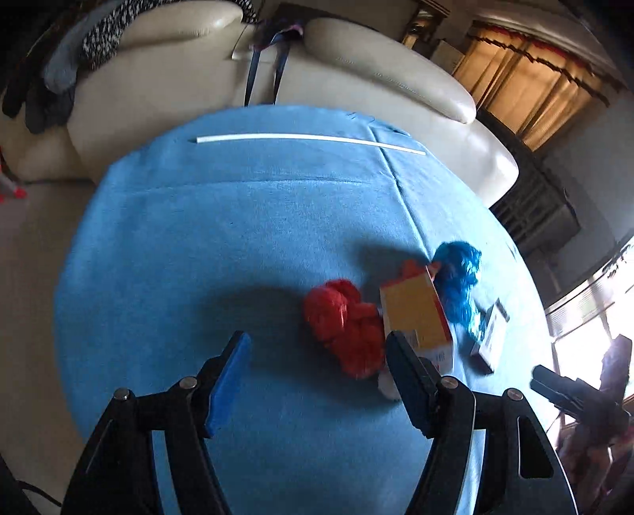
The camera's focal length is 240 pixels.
Give me the depth of the surface at (137, 224). Use millimetres.
187 mm, roughly.
Along the viewing direction, how far away is the surface at (285, 381) (millimetres)?
169 mm from the camera.
Relative to the surface at (363, 218), how far back does the surface at (196, 114) sit (millimetres)?
194 mm, approximately.
Say whether the surface at (126, 199) sits closer to the lens than the surface at (298, 154) does.
yes
Quick check: how far is the surface at (196, 114) from the surface at (285, 381) (millimetres)?
That's roughly 673 mm.
How far is it from the surface at (363, 218) over to the surface at (478, 226) (millimetres)?
Around 341 mm.
What's the range from the camera to the surface at (478, 226) (millimetres)?
450 mm, roughly.
